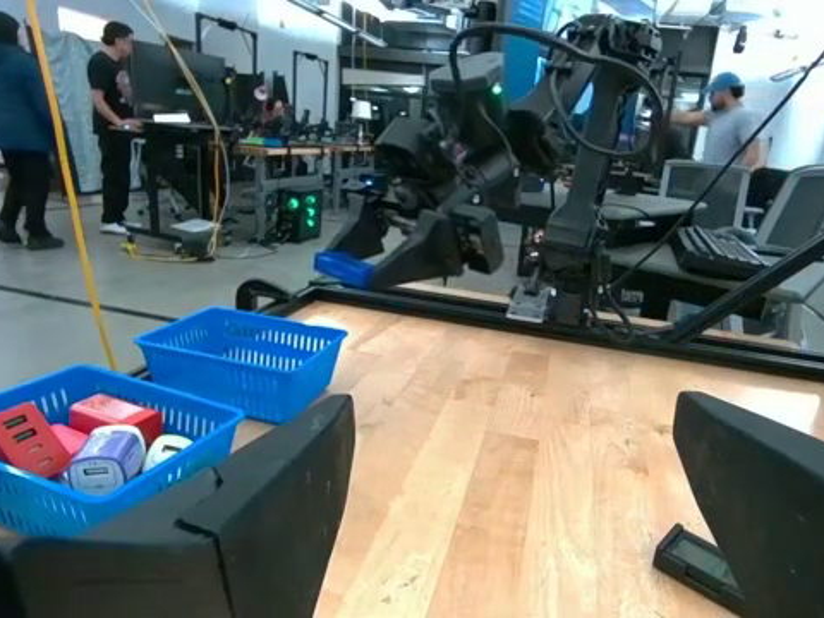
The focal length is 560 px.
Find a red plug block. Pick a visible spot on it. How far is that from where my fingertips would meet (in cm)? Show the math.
Where the fingertips would meet: at (512, 412), depth ~ 11.0 cm
Red plug block: at (100, 411), depth ~ 36.7 cm
Ahead = object depth - fingertip depth = 36.7 - 11.0 = 25.7 cm
Right of the fingertips ~ -25.0 cm
Down from the fingertips ~ 4.5 cm
Straight-line distance = sqrt(ahead**2 + right**2 + down**2) = sqrt(25.7**2 + (-25.0)**2 + 4.5**2) = 36.1 cm
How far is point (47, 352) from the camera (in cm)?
234.6
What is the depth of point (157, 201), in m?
3.848
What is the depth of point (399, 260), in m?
0.438
